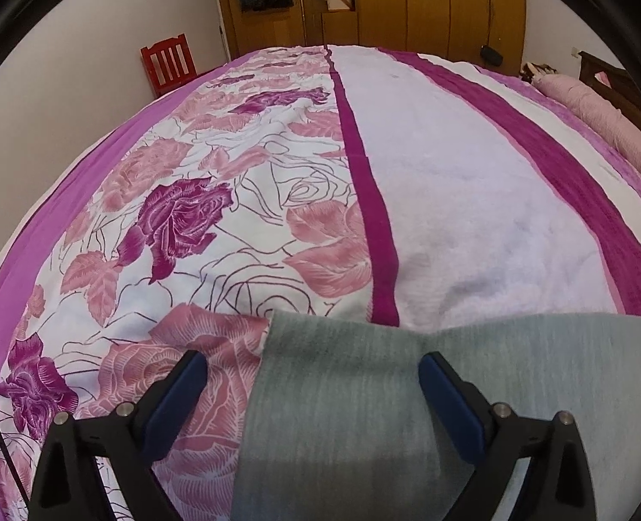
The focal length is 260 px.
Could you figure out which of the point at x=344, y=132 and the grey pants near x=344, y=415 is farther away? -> The point at x=344, y=132 sits farther back.
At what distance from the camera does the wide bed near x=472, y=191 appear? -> Close to 6.4 inches.
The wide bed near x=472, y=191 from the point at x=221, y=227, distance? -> Roughly 6.7 inches.
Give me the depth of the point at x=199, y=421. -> Close to 3.2 inches.
